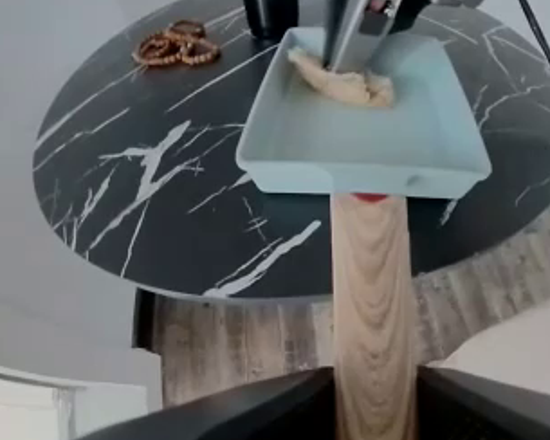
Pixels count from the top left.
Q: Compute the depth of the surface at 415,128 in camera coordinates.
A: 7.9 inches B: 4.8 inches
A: A
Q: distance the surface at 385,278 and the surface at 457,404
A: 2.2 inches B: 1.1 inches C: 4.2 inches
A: A
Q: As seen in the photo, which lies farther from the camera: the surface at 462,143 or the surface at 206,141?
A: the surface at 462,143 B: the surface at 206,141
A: B
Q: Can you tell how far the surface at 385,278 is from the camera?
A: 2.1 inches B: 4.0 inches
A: B
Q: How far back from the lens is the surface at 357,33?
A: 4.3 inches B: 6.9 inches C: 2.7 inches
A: B
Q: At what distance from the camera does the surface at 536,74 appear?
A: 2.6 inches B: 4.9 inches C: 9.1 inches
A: C
